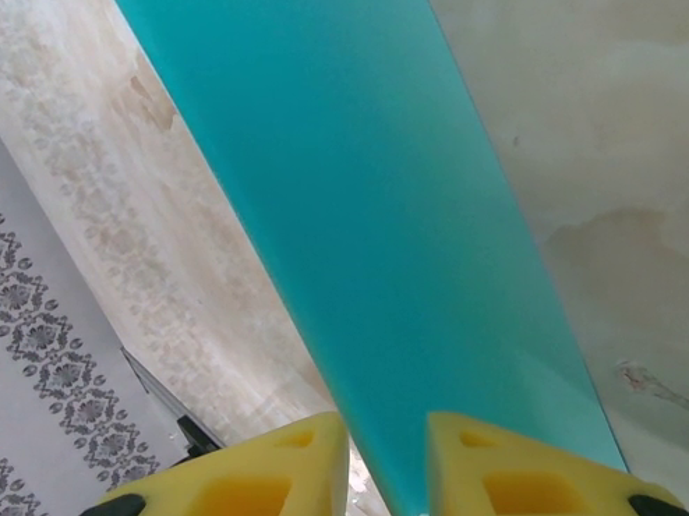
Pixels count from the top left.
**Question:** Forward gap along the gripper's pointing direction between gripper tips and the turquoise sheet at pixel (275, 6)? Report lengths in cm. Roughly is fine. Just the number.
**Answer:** 4

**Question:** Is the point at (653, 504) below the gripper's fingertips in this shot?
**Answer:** yes

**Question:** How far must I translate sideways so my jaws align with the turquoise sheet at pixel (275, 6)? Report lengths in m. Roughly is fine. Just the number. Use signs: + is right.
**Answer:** -0.02

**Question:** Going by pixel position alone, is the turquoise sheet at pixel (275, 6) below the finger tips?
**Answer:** no

